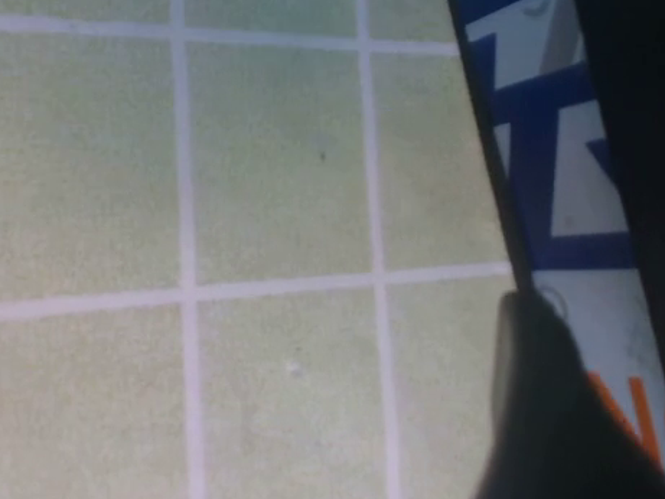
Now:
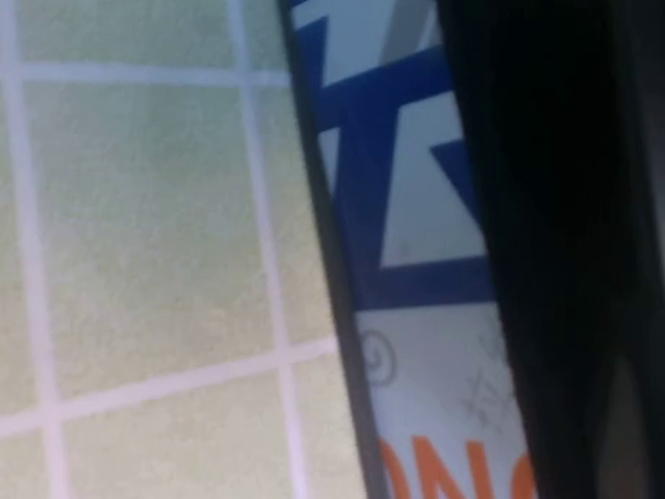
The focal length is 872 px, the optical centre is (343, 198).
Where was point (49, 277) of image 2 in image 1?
[380, 187]
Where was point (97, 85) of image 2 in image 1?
[416, 56]
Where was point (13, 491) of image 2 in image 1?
[354, 324]
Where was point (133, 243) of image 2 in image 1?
[433, 169]
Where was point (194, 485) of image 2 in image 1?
[465, 344]
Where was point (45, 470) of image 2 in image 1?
[373, 315]
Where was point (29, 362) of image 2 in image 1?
[366, 242]
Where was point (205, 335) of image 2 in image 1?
[478, 241]
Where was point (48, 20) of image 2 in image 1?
[387, 10]
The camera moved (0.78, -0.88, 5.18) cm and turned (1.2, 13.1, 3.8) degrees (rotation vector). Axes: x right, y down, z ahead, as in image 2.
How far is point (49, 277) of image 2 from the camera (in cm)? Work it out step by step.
In image 1: (380, 187)
Lens distortion: small
Corrected for the turn = (380, 187) rotated by (-1.2, -13.1, -3.8) degrees = (179, 210)
Parallax in x = 179 - 49 = 130 px
Pixels from centre = 179 - 343 = -164 px
Depth = (focal length × move right - pixels from centre × move ahead) / parallax = (872 × 0.78 - (-164) × 5.18) / 130 = (680.16 - (-849.52)) / 130 = 1529.68 / 130 = 11.8 cm
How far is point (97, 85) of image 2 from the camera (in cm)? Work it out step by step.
In image 1: (416, 56)
Lens distortion: small
Corrected for the turn = (416, 56) rotated by (-1.2, -13.1, -3.8) degrees = (207, 76)
Parallax in x = 207 - 97 = 110 px
Pixels from centre = 207 - 343 = -136 px
Depth = (focal length × move right - pixels from centre × move ahead) / parallax = (872 × 0.78 - (-136) × 5.18) / 110 = (680.16 - (-704.48)) / 110 = 1384.64 / 110 = 12.6 cm
